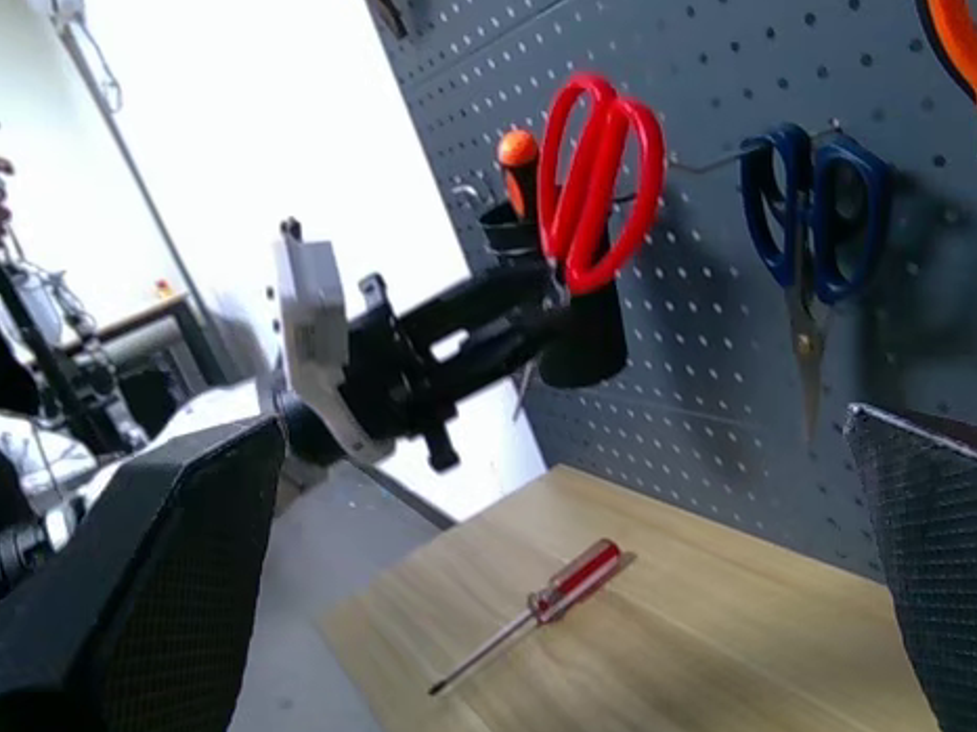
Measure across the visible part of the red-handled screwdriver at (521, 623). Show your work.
Real size ~ 17.6 cm
Opposite edges: (429, 694), (619, 548)
Size in the image = sqrt((619 - 429)**2 + (694 - 548)**2) = 240 px
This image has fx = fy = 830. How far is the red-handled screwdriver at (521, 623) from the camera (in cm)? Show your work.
Depth = focal length * real size / size in the image = 830 * 17.6 / 240 = 60.9 cm
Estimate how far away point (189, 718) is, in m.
0.072
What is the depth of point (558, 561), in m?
0.667
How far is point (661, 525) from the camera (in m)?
0.661
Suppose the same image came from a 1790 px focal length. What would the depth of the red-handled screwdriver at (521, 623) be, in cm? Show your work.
Depth = focal length * real size / size in the image = 1790 * 17.6 / 240 = 131.3 cm
